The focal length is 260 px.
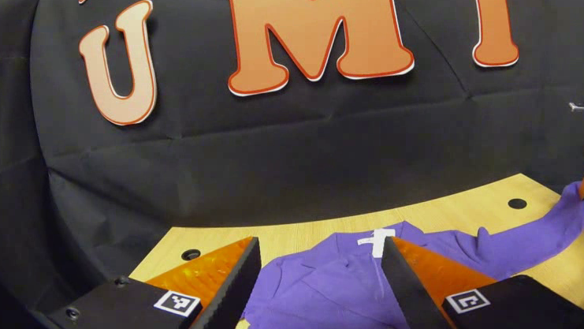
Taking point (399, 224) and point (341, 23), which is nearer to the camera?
point (341, 23)

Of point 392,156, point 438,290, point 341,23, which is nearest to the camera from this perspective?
point 438,290

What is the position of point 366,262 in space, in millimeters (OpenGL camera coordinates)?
(158, -253, -509)

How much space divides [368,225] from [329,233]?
0.349 feet

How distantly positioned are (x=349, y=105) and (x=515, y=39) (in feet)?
1.540

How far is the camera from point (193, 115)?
54.7 centimetres

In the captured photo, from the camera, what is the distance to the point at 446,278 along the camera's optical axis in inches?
3.42

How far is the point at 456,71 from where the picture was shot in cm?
42.3

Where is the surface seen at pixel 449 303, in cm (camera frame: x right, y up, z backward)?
(5.3, -6.0, -6.4)

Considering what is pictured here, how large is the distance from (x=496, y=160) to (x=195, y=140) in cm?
82.7

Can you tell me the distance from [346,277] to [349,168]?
291 millimetres

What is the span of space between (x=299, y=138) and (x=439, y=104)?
329 mm

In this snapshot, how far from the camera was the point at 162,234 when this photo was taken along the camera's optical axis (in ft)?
2.601

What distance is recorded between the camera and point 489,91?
1.432 feet

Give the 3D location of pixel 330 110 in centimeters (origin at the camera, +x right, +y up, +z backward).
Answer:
(8.1, 13.0, -51.5)

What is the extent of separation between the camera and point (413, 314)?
3.26 inches

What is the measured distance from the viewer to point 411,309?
0.086m

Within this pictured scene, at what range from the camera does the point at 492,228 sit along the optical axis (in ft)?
1.507

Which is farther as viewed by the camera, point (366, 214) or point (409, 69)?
point (366, 214)

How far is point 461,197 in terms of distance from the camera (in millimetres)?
620

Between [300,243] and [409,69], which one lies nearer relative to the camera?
[409,69]

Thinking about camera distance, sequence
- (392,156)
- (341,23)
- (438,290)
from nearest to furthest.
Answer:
(438,290)
(341,23)
(392,156)

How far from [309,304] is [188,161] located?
18.61 inches
